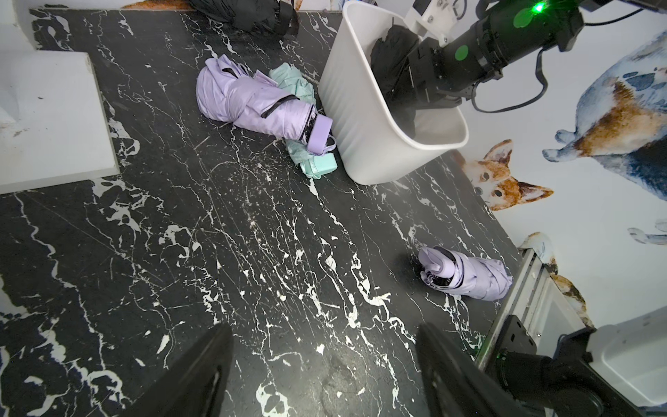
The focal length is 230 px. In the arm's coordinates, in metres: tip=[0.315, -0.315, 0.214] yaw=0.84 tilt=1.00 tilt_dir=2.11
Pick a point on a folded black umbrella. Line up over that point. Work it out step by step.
Folded black umbrella: at (388, 54)
Where the gripper would land: (251, 330)
Offset right in the picture: about 0.128 m
Offset up in the picture: about 0.335 m
Picture right, in the arm's axes = (cos(yaw), sin(yaw)) = (cos(0.84), sin(0.84)) = (0.667, 0.745)
Picture up, in the arm's axes = (-sin(yaw), cos(yaw)) = (-0.745, 0.667)
Move = offset right * picture right + offset up * picture up = 0.128 * (0.667, 0.745) + 0.335 * (-0.745, 0.667) = (-0.164, 0.319) m
Goal = tip + move = (0.315, -0.315) + (-0.164, 0.319) = (0.151, 0.004) m
Length of the move = sqrt((-0.164)^2 + 0.319^2) = 0.359 m
Lined up already (within 0.02 m)? 0.359 >= 0.02, so no
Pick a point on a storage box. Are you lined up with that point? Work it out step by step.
Storage box: at (361, 119)
Where the gripper would land: (251, 330)
Offset right in the picture: about 0.102 m
Offset up in the picture: about 0.246 m
Picture right, in the arm's axes = (cos(yaw), sin(yaw)) = (cos(0.84), sin(0.84)) = (0.667, 0.745)
Picture up, in the arm's axes = (-sin(yaw), cos(yaw)) = (-0.745, 0.667)
Move = offset right * picture right + offset up * picture up = 0.102 * (0.667, 0.745) + 0.246 * (-0.745, 0.667) = (-0.115, 0.240) m
Goal = tip + move = (0.315, -0.315) + (-0.115, 0.240) = (0.200, -0.075) m
Length of the move = sqrt((-0.115)^2 + 0.240^2) = 0.266 m
Lined up (within 0.02 m)? 0.266 >= 0.02, so no
